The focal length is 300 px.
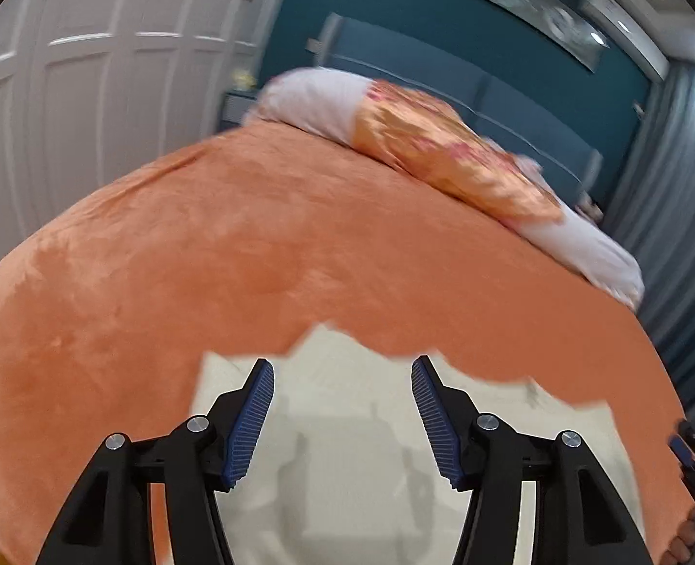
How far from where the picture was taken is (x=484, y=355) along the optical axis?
0.327 metres

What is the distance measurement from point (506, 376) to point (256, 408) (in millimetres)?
316

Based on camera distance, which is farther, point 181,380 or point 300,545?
point 181,380

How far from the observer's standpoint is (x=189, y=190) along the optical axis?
0.385m

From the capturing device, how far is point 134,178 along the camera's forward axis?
35.6 centimetres

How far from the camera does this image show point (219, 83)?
127.8 centimetres

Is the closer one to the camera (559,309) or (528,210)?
(559,309)

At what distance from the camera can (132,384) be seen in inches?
6.57

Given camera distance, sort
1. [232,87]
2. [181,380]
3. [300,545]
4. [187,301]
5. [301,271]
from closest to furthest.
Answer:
1. [300,545]
2. [181,380]
3. [187,301]
4. [301,271]
5. [232,87]

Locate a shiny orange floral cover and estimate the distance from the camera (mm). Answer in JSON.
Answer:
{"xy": [449, 158], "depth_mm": 795}

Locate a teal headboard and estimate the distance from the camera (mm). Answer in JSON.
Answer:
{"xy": [488, 86], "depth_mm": 1306}

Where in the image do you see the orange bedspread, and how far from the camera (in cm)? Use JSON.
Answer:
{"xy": [246, 265], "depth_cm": 31.1}

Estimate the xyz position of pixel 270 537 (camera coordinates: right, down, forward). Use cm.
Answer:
(-4.5, 14.9, 12.4)

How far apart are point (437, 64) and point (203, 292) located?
1.724 meters

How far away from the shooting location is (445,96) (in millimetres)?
1364

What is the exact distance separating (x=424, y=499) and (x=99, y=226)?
43.2 centimetres

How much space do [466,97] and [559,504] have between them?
1809 millimetres

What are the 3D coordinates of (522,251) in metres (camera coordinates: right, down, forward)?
(0.469, -0.085, 0.706)

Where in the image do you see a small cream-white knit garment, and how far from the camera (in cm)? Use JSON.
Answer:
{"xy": [357, 415], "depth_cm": 21.9}

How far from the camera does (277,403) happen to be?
202mm

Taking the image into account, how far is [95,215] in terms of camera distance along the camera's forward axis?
27.2 centimetres
